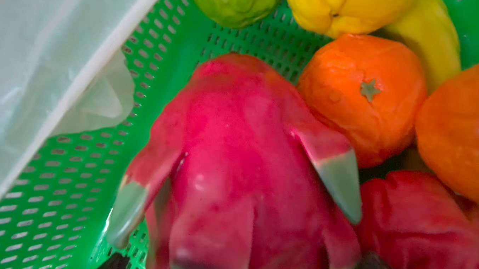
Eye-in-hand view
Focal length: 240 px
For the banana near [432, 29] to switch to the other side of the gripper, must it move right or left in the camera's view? left
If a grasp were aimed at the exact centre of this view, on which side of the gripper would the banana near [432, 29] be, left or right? right
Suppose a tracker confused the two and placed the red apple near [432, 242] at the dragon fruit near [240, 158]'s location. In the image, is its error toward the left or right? left
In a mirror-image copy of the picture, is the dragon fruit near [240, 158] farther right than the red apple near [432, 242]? yes
